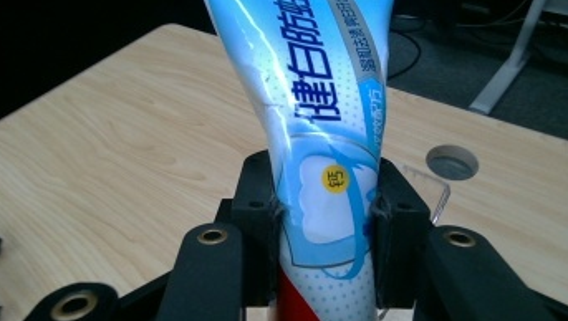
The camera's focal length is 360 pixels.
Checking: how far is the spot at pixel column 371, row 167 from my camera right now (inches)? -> 3.3
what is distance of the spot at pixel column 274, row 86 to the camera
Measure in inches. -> 3.4
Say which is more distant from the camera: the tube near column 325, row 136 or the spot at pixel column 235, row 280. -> tube near column 325, row 136
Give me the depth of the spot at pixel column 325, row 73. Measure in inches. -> 3.5
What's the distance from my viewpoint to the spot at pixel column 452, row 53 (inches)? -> 61.3
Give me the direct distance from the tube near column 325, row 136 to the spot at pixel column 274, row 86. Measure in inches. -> 0.7
